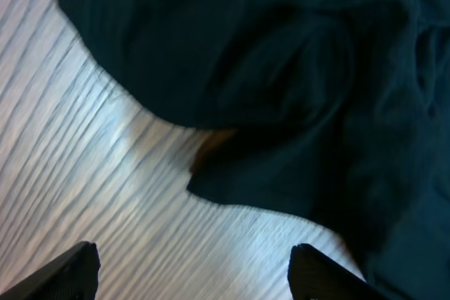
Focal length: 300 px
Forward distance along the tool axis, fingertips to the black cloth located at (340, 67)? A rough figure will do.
11 cm

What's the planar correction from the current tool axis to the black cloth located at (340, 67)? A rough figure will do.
right 9 cm / up 4 cm

